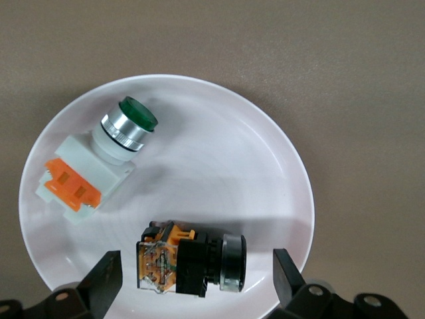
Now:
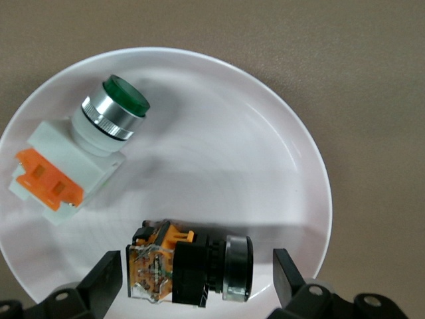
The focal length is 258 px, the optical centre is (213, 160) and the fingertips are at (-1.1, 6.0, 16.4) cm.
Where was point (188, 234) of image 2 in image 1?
[189, 232]
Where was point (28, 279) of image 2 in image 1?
[47, 272]
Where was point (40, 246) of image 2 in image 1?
[59, 243]
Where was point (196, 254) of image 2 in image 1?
[197, 250]
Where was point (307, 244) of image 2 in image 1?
[294, 240]
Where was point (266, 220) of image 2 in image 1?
[258, 219]
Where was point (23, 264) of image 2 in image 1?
[44, 259]
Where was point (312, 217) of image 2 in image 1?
[298, 217]
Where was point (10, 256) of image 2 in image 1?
[33, 252]
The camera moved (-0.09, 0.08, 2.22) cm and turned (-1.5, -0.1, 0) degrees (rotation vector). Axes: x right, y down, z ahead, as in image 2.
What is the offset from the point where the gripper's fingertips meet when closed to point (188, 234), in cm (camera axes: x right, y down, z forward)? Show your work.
Same point in image 1: (189, 232)
Lens distortion: small
Corrected for the turn = (189, 232) rotated by (1.5, 0.1, 0) degrees = (190, 225)
Parallax in y = 225 - 234 = -9 px, too small to triangulate
Estimated depth ~ 14.7 cm
Right of the camera = (x - centre x) * depth / focal length = (188 - 213) * 14.7 / 258 = -1.4 cm
Down from the camera = (y - centre y) * depth / focal length = (234 - 160) * 14.7 / 258 = 4.2 cm
From the fingertips = (right, down, depth) - fingertips = (-1.4, 4.2, 14.7) - (-1.1, 6.0, 16.4) = (-0.3, -1.8, -1.7) cm
Between the fingers? no
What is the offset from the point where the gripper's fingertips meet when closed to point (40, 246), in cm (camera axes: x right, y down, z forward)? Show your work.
Same point in image 1: (59, 243)
Lens distortion: small
Corrected for the turn = (59, 243) rotated by (1.5, 0.1, 0) degrees = (61, 236)
Parallax in x = 61 - 40 = 21 px
Pixels from centre = 61 - 213 = -152 px
Depth = (focal length * move right - pixels from centre * move ahead) / parallax = (258 * (-0.09) - (-152) * 2.22) / 21 = (-23.22 - (-337.44)) / 21 = 314.22 / 21 = 15.0 cm
Right of the camera ~ -10.2 cm
Down from the camera ~ 5.1 cm
From the fingertips = (right, down, depth) - fingertips = (-10.2, 5.1, 15.0) - (-1.1, 6.0, 16.4) = (-9.1, -0.9, -1.4) cm
Between the fingers? no
